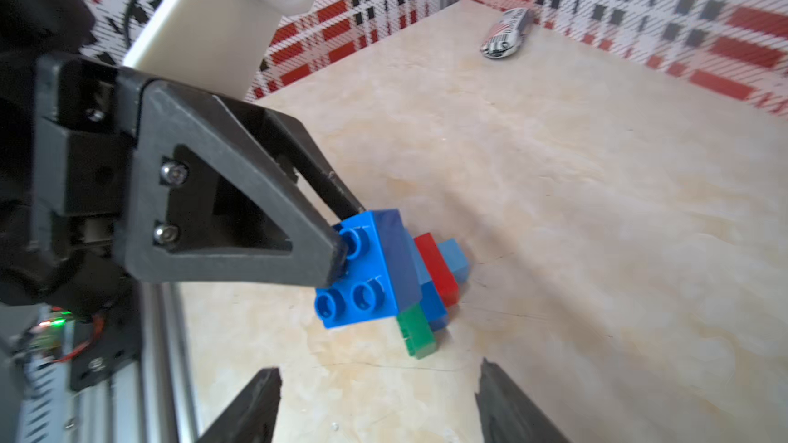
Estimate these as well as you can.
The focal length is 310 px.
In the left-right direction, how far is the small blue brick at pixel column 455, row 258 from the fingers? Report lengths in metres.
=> 0.077 meters to the right, approximately.
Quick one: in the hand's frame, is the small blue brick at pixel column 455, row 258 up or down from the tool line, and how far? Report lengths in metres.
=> Move the gripper 0.079 meters down.
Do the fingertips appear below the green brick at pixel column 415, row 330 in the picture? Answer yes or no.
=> Yes.
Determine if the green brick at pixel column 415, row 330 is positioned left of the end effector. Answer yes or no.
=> no
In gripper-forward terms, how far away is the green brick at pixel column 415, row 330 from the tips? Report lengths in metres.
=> About 0.135 meters along the axis.
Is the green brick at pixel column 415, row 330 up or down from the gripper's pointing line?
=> It's down.
